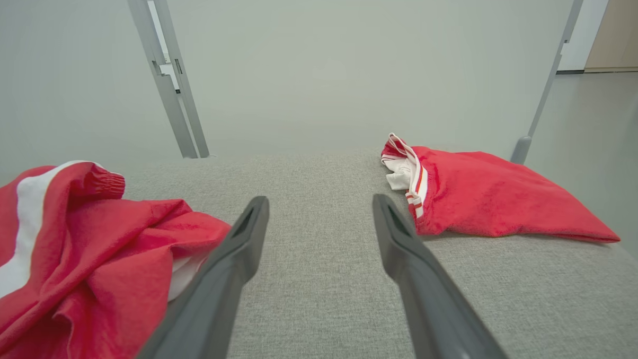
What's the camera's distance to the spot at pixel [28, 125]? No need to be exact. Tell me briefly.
Maybe 0.66m.

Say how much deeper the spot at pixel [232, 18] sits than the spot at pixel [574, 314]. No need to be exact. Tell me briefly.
Roughly 0.40m.

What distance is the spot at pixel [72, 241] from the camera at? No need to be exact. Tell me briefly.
Around 0.18m.

